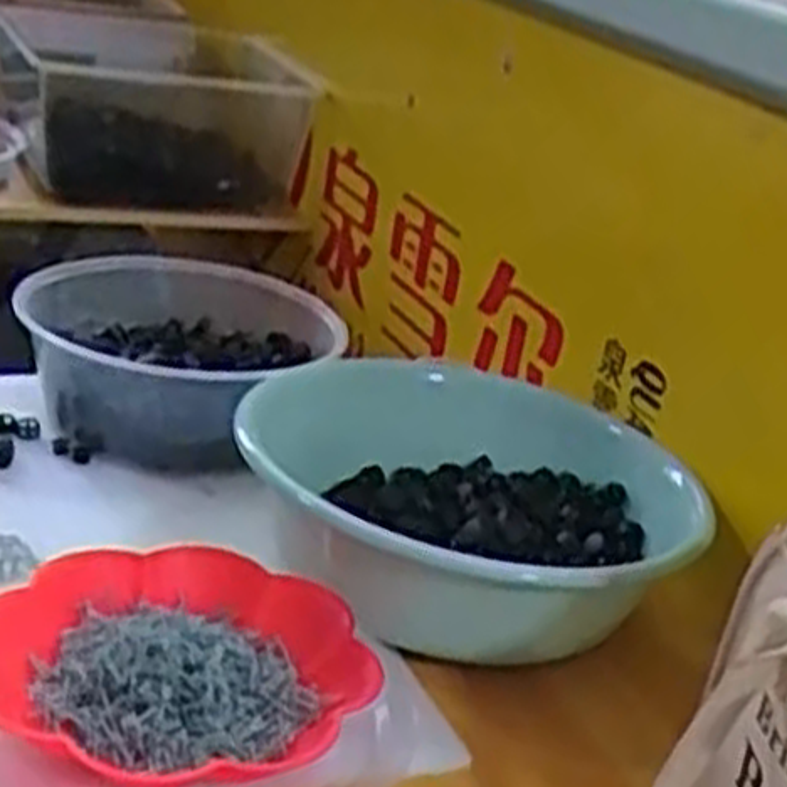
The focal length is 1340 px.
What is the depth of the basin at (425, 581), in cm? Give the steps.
Opposite edges: (234, 415), (715, 535)
Physical span ~ 32.7 cm
Apparent span = sqrt((715 - 234)**2 + (535 - 415)**2) = 496 px
Distance from the camera = focal length * physical span / apparent span = 1340 * 32.7 / 496 = 88.3 cm
